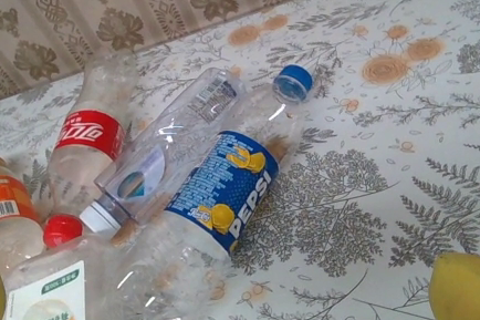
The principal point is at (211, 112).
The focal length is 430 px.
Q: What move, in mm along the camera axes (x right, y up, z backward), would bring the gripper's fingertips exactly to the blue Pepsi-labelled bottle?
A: [8, -18, -204]
